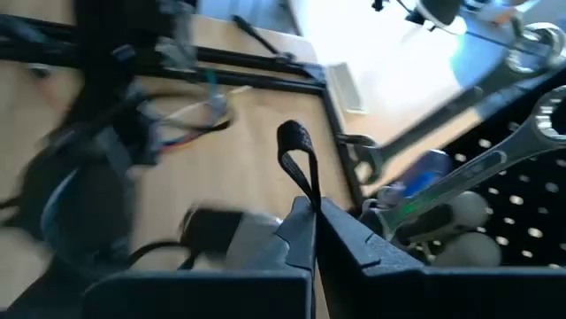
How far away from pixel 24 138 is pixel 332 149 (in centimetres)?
50.3

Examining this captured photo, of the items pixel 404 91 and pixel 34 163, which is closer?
pixel 34 163

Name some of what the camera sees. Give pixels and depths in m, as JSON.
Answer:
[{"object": "silver wrench", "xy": [522, 133], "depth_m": 0.123}, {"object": "blue handle", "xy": [428, 168], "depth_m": 0.220}]

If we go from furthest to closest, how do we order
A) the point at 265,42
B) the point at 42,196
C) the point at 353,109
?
the point at 353,109
the point at 265,42
the point at 42,196

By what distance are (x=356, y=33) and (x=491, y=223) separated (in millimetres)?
962

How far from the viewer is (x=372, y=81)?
922 millimetres

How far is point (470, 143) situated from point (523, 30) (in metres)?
0.11

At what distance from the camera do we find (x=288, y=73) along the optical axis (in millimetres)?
645

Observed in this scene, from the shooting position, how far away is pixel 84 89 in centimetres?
22.9

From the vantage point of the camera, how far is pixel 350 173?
1.878 feet

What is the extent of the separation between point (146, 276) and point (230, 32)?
689 millimetres

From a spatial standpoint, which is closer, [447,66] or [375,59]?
[375,59]

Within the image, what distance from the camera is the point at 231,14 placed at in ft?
2.25

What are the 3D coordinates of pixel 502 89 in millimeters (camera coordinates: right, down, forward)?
(107, -35, 142)

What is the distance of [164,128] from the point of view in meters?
0.47

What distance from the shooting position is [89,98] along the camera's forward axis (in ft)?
0.76

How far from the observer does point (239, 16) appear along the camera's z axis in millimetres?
666

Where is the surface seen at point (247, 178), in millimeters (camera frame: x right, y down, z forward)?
(-71, 31, 492)
